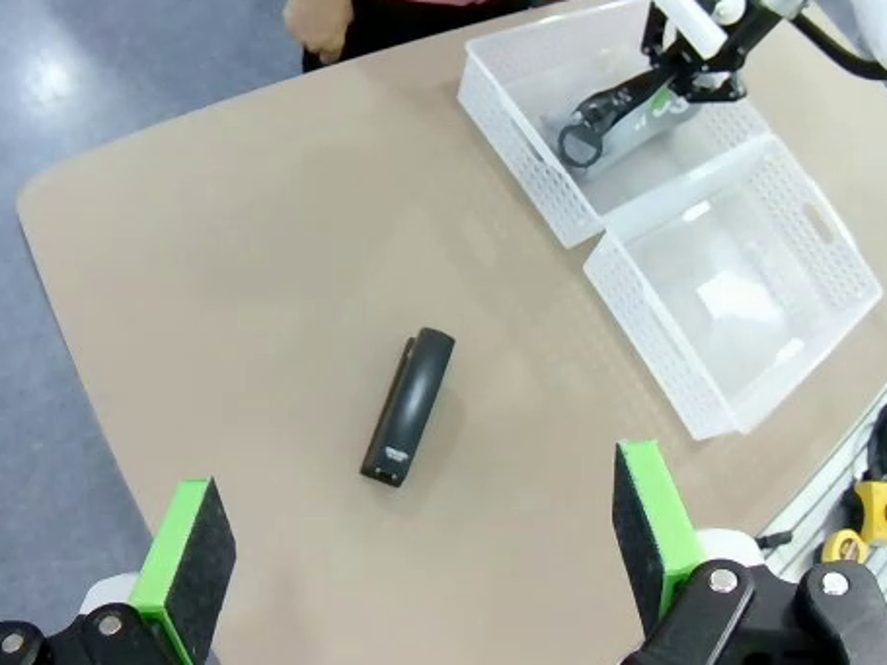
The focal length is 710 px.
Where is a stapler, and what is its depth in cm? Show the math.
Position in the image: (406, 406)
Edges: (381, 480), (435, 330)
Apparent size = sqrt((435 - 381)^2 + (480 - 330)^2) = 159 px
Actual size ≈ 11.8 cm
Depth = focal length * actual size / apparent size = 710 * 11.8 / 159 = 52.7 cm
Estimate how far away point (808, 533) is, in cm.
70.2
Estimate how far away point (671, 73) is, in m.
0.618
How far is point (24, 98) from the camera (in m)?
1.670
